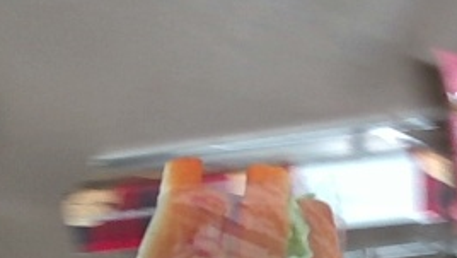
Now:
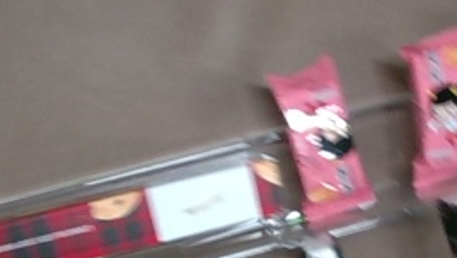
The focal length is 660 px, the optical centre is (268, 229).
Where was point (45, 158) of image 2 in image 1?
[174, 111]
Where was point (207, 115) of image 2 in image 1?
[356, 85]
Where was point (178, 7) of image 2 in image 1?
out of view
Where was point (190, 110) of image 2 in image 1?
[338, 77]
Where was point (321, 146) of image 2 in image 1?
out of view
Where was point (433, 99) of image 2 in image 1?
out of view
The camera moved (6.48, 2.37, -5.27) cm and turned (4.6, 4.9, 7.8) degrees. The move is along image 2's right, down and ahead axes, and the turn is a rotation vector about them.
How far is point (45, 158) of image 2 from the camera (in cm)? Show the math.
Same point in image 1: (174, 111)
Lens distortion: small
With the camera's turn undone = (174, 111) rotated by (-4.6, -4.9, -7.8) degrees = (105, 181)
Parallax in x = 105 - 45 = 60 px
Pixels from centre = 105 - 268 = -163 px
Depth = (focal length * move right - pixels from centre * move ahead) / parallax = (660 * 6.48 - (-163) * (-5.27)) / 60 = (4276.8 - 859.01) / 60 = 3417.79 / 60 = 57.0 cm
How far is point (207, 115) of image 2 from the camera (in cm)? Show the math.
Same point in image 1: (356, 85)
Lens distortion: small
With the camera's turn undone = (356, 85) rotated by (-4.6, -4.9, -7.8) degrees = (282, 134)
Parallax in x = 282 - 207 = 75 px
Pixels from centre = 282 - 268 = 14 px
Depth = (focal length * move right - pixels from centre * move ahead) / parallax = (660 * 6.48 - 14 * (-5.27)) / 75 = (4276.8 - (-73.78)) / 75 = 4350.58 / 75 = 58.0 cm
